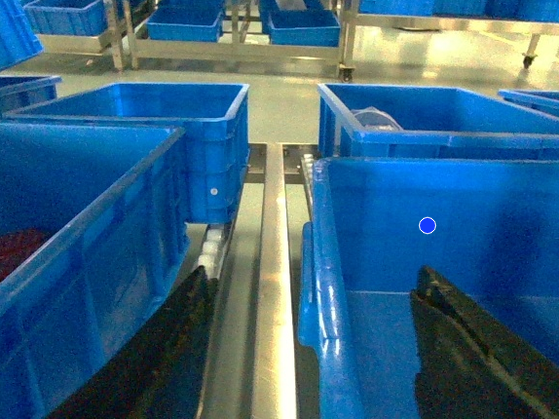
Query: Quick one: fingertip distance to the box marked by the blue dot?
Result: ~34.2 cm
